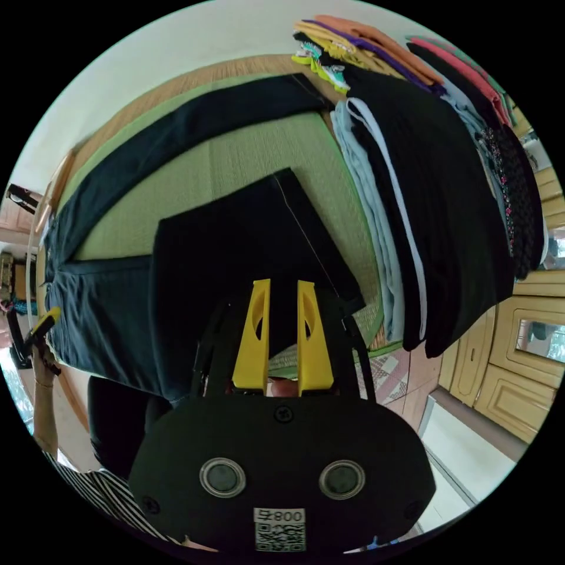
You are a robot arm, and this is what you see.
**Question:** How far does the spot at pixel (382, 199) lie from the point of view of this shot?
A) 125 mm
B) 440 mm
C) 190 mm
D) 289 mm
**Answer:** C

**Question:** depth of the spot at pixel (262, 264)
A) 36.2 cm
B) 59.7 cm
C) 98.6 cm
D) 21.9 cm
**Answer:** D

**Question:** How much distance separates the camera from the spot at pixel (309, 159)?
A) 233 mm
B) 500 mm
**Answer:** A

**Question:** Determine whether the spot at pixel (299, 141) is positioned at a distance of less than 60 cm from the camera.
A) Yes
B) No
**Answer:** A

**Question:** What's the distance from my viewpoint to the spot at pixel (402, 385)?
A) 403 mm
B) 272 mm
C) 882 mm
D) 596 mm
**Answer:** C

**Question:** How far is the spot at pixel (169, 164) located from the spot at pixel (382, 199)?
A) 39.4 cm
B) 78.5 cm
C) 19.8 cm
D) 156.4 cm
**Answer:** A

